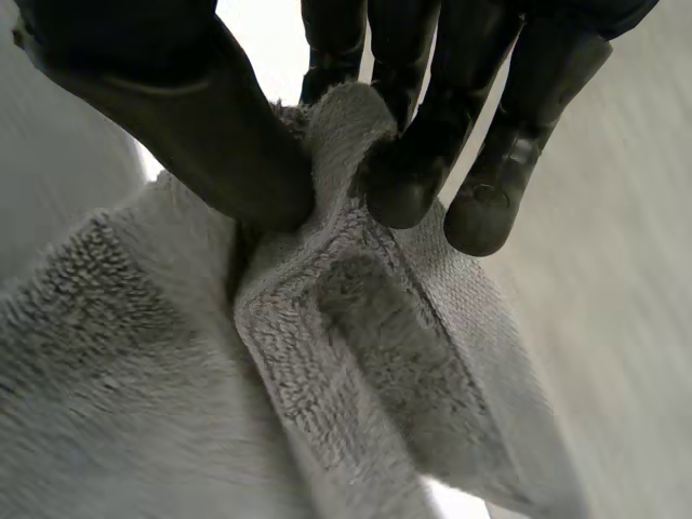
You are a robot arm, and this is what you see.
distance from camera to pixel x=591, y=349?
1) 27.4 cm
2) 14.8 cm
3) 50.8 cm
3

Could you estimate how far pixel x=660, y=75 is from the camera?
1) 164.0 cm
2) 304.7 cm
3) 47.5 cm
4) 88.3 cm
3

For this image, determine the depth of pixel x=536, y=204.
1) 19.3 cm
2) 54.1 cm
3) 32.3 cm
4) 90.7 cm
2

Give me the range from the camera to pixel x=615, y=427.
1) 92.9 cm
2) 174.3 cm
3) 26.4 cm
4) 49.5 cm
4

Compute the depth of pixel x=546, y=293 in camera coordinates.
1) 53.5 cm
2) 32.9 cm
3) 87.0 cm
1

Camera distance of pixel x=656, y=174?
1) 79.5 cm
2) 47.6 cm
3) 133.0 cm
2

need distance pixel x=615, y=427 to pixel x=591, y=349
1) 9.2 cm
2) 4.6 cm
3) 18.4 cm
1

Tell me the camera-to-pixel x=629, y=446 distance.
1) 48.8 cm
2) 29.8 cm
1

